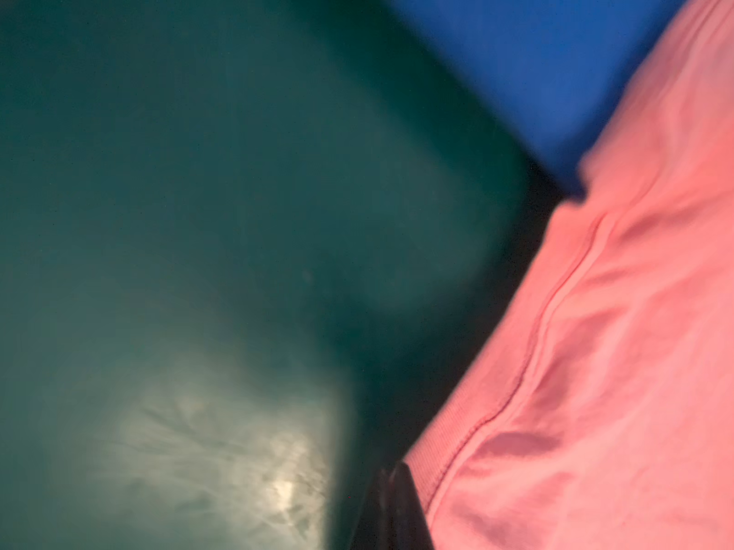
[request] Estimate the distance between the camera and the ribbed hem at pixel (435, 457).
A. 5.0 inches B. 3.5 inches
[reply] A
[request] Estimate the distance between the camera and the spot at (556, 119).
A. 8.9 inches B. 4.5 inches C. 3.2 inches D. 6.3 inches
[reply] B
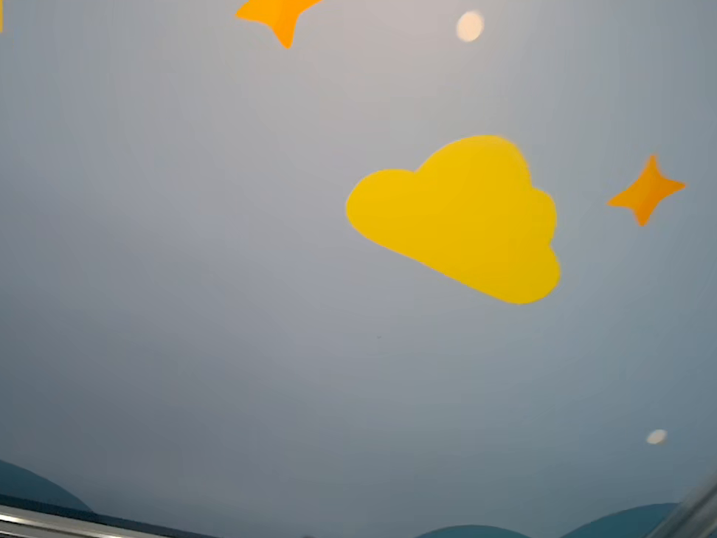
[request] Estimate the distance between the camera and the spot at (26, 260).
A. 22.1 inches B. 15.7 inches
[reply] B
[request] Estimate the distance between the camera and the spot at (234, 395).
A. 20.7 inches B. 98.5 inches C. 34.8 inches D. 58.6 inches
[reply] A
